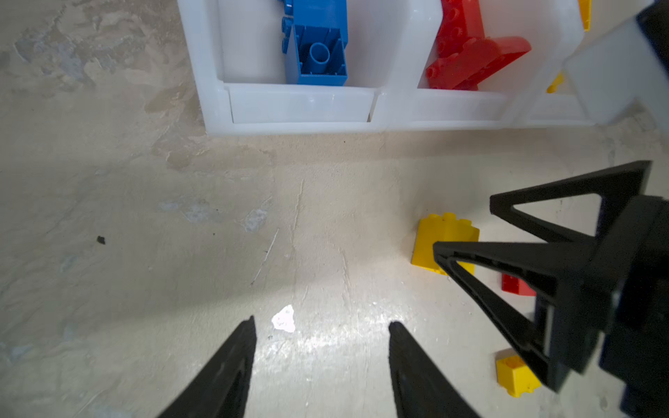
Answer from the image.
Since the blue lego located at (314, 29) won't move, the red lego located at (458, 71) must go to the left in the image to meet it.
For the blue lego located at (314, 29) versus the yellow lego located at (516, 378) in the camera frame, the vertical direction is up.
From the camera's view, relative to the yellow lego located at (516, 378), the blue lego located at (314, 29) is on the left.
